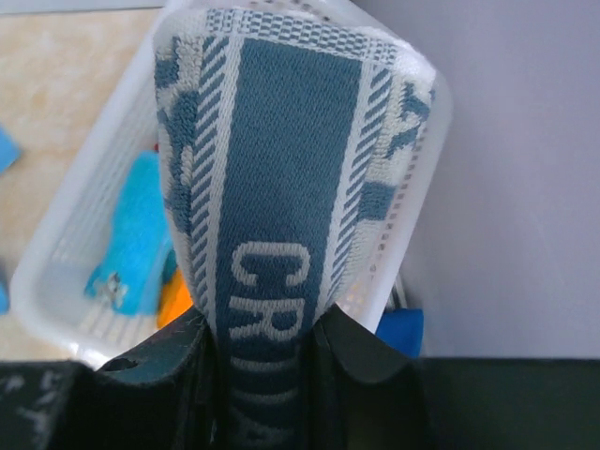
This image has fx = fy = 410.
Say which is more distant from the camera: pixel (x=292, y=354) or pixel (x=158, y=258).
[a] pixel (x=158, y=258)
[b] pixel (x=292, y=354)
a
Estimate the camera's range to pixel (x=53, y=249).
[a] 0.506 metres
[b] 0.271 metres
b
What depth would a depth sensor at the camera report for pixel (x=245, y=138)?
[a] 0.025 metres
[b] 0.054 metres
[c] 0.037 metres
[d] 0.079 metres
d
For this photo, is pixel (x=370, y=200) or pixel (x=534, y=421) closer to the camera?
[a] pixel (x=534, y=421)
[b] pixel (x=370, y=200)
a
